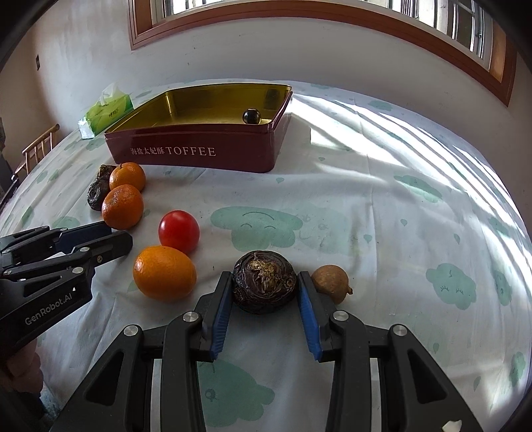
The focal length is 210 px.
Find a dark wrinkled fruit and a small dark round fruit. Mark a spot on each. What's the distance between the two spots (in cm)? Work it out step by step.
Dark wrinkled fruit: pixel (265, 284), depth: about 10.3 cm
Small dark round fruit: pixel (252, 116), depth: about 25.3 cm
Offset in the image plane: about 18.2 cm
Depth offset = 25.3 - 10.3 = 15.0 cm
Straight-line distance = sqrt(offset in the image plane^2 + depth offset^2) = sqrt(18.2^2 + 15.0^2) = 23.6 cm
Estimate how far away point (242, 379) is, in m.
0.09
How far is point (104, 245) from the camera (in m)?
0.11
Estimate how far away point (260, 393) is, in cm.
8.6
